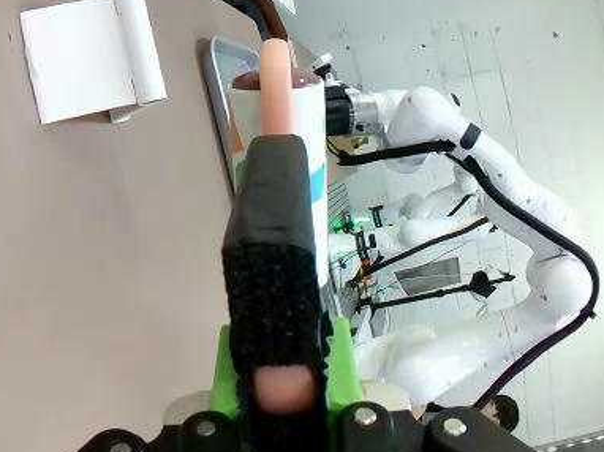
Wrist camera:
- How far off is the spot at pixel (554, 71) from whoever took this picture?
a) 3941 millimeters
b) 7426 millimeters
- a) 3941 millimeters
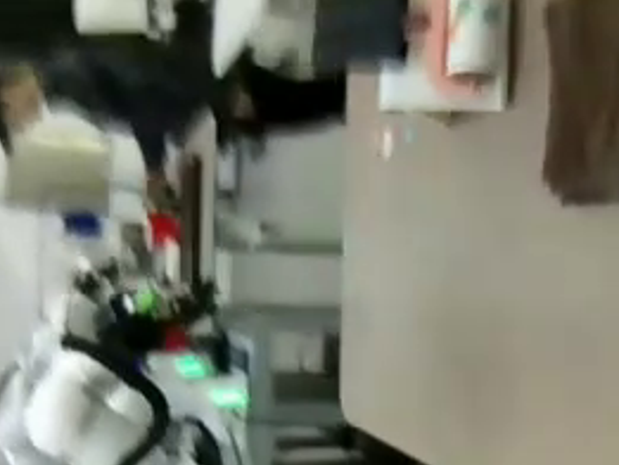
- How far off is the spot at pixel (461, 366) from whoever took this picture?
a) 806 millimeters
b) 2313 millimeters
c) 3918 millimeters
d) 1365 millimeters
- a) 806 millimeters
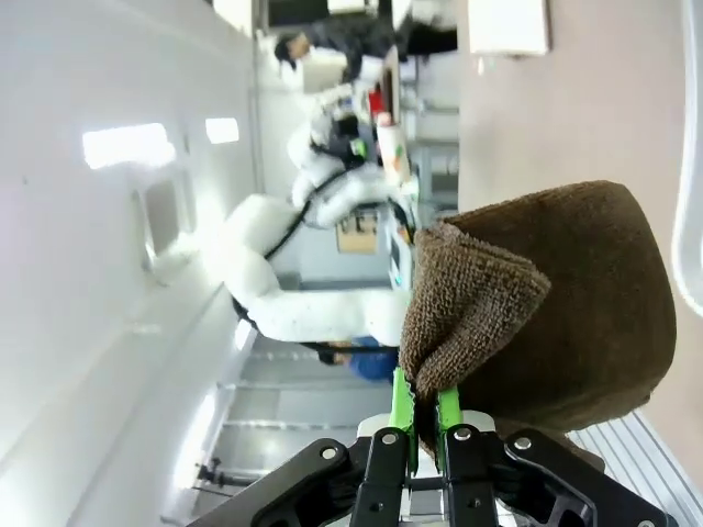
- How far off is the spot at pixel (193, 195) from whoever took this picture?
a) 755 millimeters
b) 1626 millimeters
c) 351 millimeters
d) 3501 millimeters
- d) 3501 millimeters
